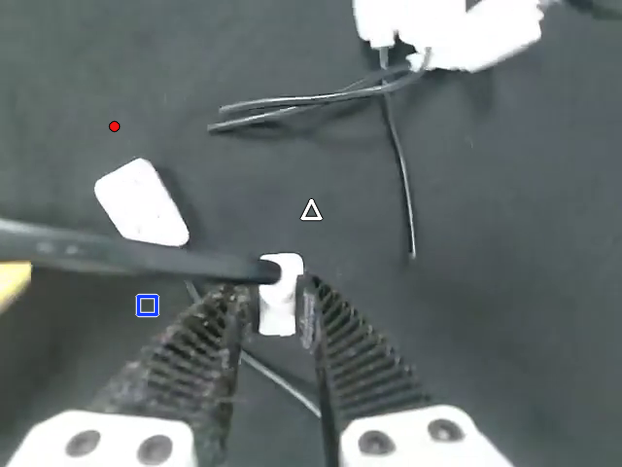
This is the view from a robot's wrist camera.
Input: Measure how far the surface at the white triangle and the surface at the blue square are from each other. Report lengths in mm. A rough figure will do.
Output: 110
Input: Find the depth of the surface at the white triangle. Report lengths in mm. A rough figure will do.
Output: 265
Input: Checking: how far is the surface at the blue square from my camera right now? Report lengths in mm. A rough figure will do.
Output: 253
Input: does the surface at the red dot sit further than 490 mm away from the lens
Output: No
